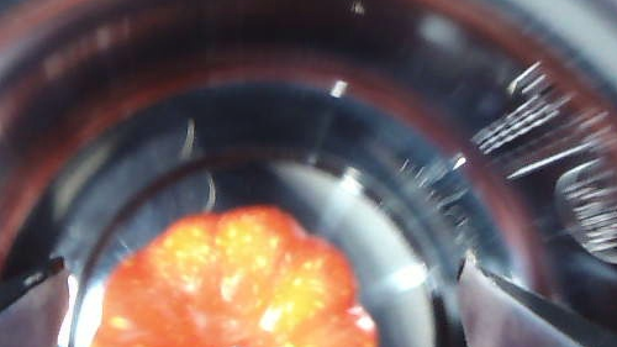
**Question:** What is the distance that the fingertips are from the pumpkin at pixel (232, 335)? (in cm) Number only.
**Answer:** 1.7

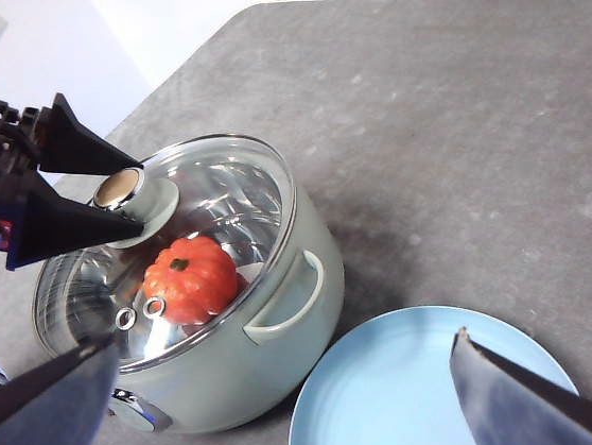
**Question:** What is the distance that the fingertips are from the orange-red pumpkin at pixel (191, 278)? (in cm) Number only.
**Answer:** 27.3

